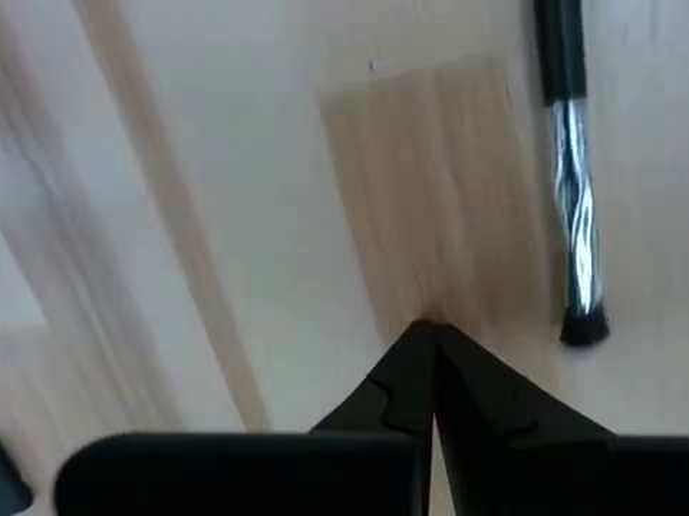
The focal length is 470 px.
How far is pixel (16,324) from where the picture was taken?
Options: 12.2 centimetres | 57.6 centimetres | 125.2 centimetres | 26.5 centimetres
12.2 centimetres
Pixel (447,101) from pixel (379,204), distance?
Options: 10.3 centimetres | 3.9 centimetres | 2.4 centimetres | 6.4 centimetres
2.4 centimetres
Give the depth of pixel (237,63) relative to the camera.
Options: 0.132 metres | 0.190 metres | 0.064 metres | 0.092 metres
0.092 metres
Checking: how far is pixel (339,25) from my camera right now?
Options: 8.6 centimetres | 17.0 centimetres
8.6 centimetres
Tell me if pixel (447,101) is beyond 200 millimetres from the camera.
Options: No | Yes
No
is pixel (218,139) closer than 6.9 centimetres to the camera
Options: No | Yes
No
